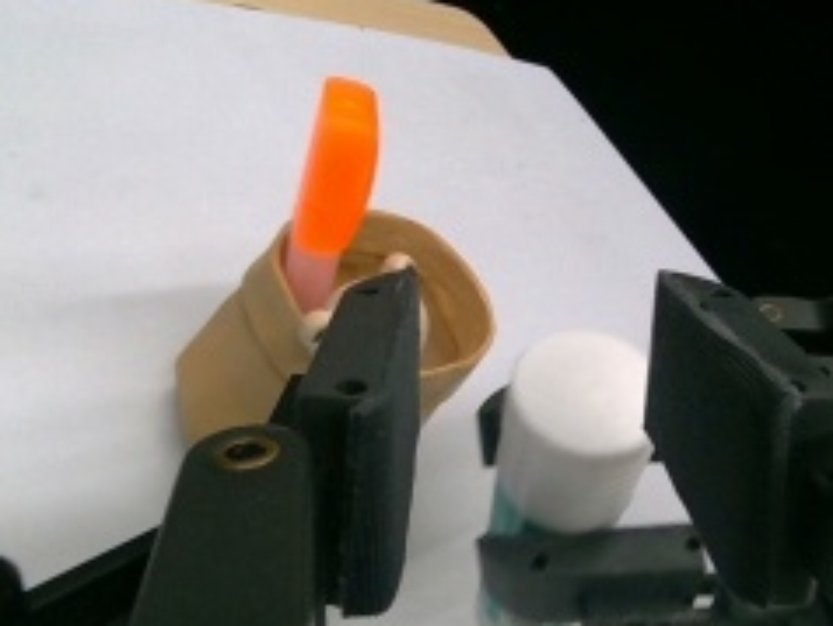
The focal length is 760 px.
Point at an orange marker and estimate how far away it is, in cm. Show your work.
Position in the image: (344, 127)
Opposite edges: (303, 189), (364, 203)
Apparent span = sqrt((364 - 303)**2 + (203 - 189)**2) = 63 px
True span ~ 1.6 cm
Depth = focal length * true span / apparent span = 760 * 1.6 / 63 = 19.3 cm
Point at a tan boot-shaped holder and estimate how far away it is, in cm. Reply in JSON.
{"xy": [250, 354], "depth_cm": 21.7}
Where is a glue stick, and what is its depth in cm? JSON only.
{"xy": [572, 459], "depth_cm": 14.2}
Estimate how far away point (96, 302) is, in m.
0.265
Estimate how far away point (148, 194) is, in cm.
30.8
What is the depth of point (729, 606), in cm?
13.0
